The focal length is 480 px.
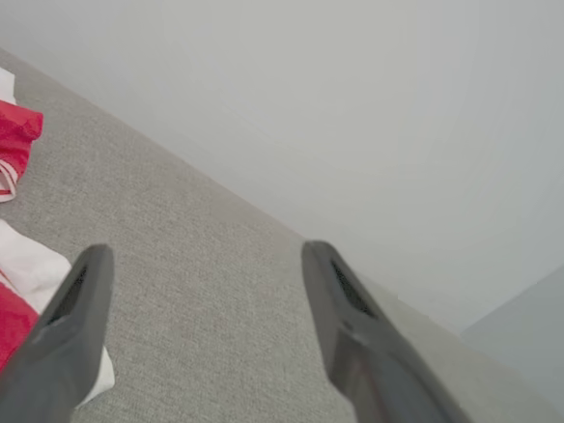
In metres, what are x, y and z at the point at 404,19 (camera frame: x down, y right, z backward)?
(-0.193, 0.121, -0.492)

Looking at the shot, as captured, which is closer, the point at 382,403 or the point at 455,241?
the point at 382,403

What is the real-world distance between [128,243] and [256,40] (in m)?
0.276

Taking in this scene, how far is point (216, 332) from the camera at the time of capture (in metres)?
0.293

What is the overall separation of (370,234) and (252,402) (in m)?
0.414

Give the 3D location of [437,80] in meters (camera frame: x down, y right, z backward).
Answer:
(-0.143, 0.167, -0.542)

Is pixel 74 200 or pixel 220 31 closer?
pixel 74 200

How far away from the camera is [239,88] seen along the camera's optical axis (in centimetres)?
50.5

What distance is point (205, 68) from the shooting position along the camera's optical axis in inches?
19.20

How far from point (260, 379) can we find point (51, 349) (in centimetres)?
23.4

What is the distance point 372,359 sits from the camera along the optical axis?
7.9 cm

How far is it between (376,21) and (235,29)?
0.464ft

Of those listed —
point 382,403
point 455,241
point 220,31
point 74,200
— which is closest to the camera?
point 382,403

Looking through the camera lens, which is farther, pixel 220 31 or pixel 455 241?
pixel 455 241

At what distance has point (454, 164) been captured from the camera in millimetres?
618

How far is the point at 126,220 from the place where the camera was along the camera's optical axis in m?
0.310

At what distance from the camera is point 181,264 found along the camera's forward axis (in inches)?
12.45

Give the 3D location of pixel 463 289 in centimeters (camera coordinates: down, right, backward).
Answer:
(11.5, 26.5, -76.1)

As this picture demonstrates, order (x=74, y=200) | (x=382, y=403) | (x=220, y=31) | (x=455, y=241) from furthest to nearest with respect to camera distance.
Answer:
(x=455, y=241)
(x=220, y=31)
(x=74, y=200)
(x=382, y=403)

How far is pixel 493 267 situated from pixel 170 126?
511mm

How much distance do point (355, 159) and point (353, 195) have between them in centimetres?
5.3

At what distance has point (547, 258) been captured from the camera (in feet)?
2.460

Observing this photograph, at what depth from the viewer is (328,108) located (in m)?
0.537
